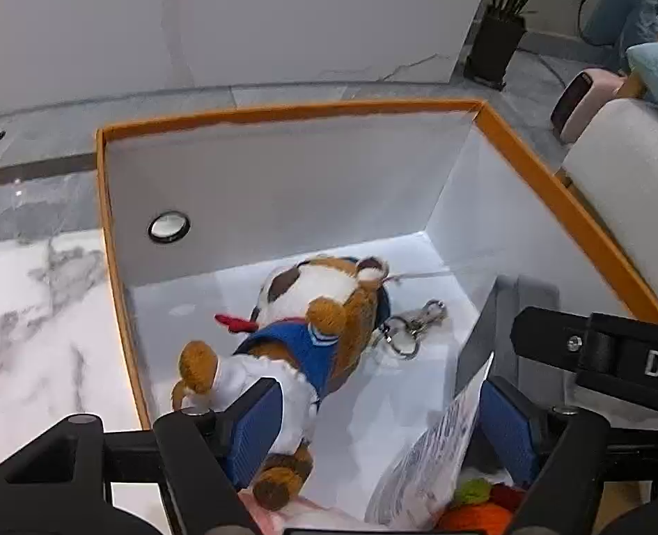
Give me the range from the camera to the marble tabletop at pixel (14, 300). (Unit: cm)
about 27.4cm
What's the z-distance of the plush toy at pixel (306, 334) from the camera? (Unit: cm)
about 21.0cm
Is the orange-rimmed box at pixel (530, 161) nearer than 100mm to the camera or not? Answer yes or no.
no
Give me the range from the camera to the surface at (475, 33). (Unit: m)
about 1.414m
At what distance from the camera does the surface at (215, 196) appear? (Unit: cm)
about 26.4cm
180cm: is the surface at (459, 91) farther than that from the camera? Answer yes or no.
no
